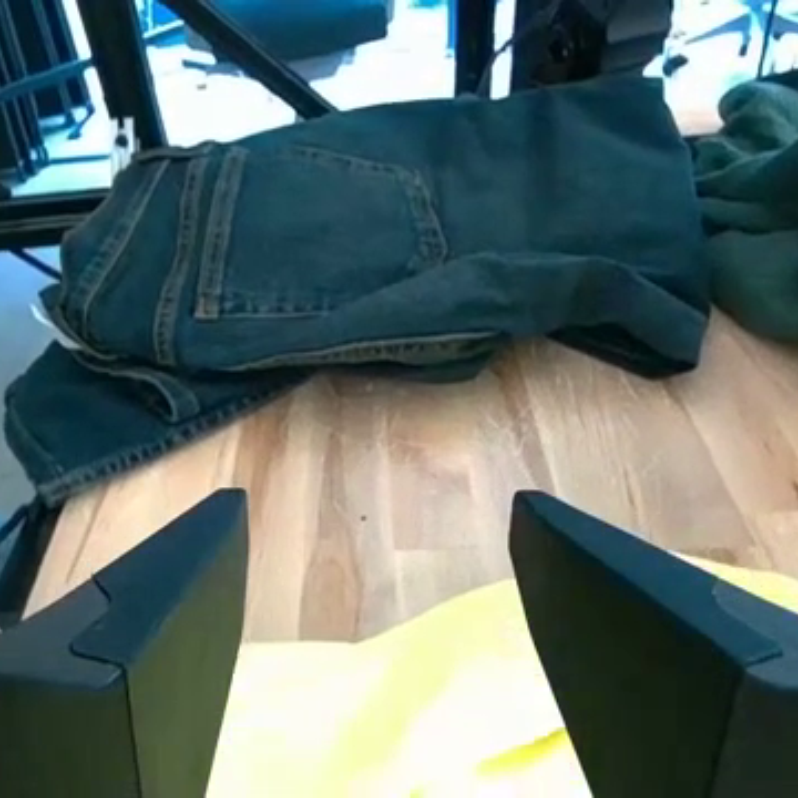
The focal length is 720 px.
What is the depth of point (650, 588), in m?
0.073
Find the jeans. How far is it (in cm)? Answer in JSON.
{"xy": [366, 244], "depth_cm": 47.6}
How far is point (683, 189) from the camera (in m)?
0.477
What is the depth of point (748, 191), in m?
0.472
